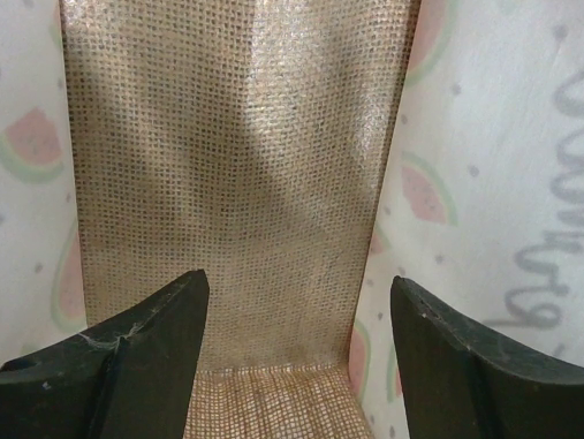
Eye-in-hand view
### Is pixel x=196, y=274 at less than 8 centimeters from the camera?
no

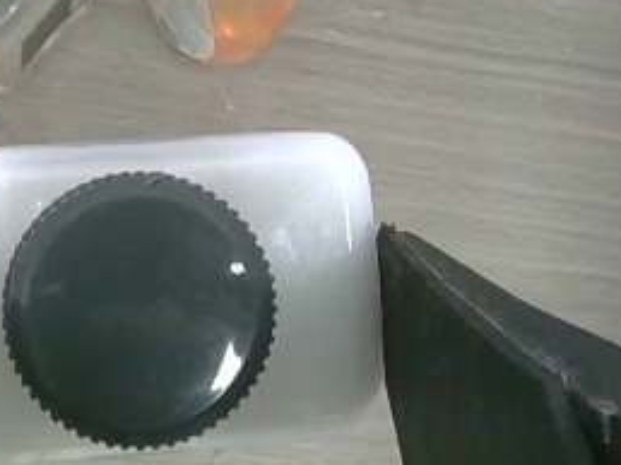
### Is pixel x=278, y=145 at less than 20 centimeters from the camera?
yes

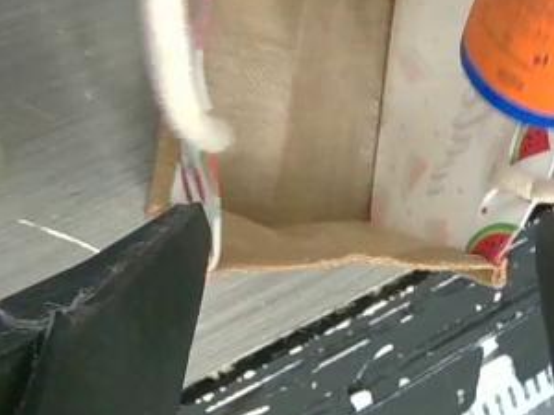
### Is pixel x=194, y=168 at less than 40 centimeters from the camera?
yes

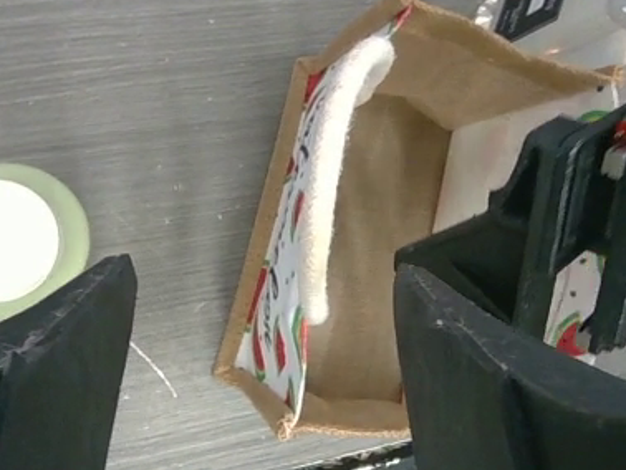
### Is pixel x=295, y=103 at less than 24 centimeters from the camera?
no

